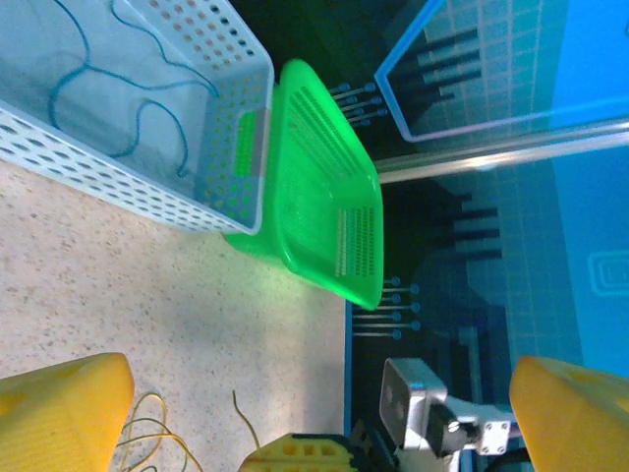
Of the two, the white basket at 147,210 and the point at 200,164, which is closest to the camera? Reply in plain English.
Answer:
That would be the white basket at 147,210.
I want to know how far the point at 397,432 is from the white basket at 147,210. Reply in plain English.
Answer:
I get 255 millimeters.
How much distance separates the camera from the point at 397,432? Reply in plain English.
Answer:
221 millimeters from the camera.
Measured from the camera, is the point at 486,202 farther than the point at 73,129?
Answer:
Yes.
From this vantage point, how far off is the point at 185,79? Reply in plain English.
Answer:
Roughly 409 millimeters from the viewpoint.
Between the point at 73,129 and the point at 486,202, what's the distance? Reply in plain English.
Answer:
About 722 millimeters.
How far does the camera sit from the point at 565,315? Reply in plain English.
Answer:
662 millimeters.
